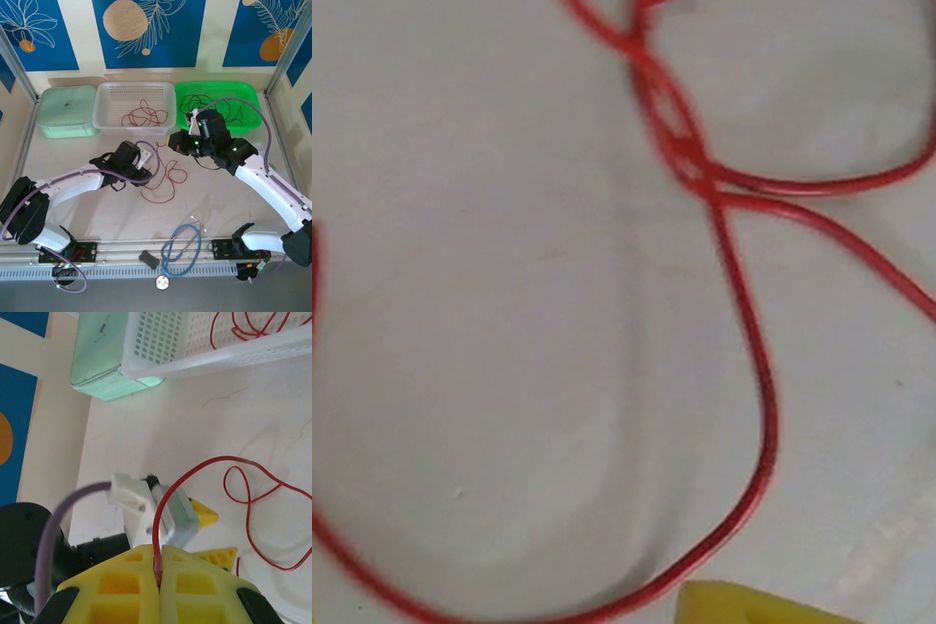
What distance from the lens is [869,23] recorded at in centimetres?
21.1

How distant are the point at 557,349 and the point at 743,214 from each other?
5.1cm

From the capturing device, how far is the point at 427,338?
17.1 cm

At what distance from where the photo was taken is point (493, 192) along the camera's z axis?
7.07 inches

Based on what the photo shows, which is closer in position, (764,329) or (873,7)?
(764,329)

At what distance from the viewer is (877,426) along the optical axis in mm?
196

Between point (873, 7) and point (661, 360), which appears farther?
point (873, 7)

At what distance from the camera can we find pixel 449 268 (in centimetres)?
17.5

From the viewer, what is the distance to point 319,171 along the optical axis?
0.170 meters

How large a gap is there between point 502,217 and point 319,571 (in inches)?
3.13

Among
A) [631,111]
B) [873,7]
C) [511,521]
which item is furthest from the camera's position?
[873,7]

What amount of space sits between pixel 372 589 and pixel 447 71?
0.351ft

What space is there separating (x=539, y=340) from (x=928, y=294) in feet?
0.289

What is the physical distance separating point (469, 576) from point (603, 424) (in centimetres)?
4.0

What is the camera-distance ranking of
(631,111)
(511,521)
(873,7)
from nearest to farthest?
(511,521) < (631,111) < (873,7)

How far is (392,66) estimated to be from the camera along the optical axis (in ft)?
0.583

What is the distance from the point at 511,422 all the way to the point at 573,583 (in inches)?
1.33

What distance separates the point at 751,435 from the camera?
18.7 cm

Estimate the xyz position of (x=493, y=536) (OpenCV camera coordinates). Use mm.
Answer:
(-26, 44, 169)

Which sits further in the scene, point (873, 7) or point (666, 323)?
point (873, 7)

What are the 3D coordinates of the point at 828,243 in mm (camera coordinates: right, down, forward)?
(44, -15, 199)

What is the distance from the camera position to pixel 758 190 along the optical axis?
197 millimetres

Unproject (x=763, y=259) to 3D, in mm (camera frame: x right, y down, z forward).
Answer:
(29, -11, 194)
